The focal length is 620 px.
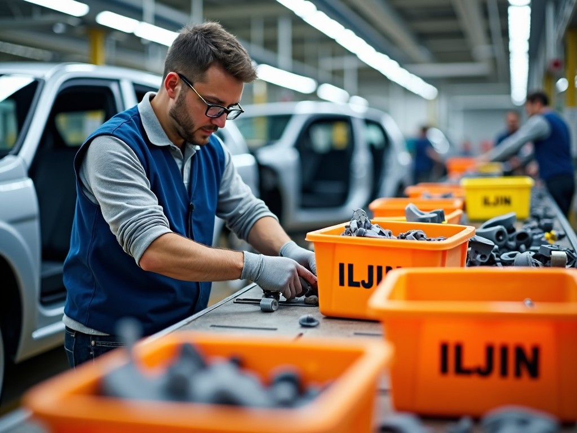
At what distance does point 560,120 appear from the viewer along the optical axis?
576cm

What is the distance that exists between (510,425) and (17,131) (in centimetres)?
326

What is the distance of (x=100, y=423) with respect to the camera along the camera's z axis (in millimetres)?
696

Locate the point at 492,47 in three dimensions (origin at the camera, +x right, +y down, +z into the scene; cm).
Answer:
(581, -483, 1761)

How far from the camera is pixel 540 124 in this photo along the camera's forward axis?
564 centimetres

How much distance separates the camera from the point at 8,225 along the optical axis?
108 inches

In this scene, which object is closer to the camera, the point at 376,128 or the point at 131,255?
the point at 131,255

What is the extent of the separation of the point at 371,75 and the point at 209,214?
2421cm

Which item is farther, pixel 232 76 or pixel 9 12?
pixel 9 12

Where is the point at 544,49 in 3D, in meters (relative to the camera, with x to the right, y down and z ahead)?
(5.06, -3.30, 12.21)

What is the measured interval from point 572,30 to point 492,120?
26910mm

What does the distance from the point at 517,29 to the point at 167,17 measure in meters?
6.40

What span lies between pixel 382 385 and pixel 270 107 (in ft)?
22.1

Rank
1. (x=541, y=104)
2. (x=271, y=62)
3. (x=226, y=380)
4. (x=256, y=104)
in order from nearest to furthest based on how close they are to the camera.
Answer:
(x=226, y=380) < (x=541, y=104) < (x=271, y=62) < (x=256, y=104)

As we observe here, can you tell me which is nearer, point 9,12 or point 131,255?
point 131,255

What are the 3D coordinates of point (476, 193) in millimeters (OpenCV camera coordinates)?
(1034, -126, 3400)

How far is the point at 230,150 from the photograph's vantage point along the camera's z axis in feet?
15.0

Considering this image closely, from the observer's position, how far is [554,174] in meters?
5.81

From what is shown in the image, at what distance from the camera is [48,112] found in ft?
10.4

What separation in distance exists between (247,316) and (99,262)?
1.71ft

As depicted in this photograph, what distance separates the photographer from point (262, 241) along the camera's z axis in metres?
2.27

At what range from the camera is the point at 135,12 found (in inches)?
245

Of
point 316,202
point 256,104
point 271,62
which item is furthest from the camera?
point 256,104
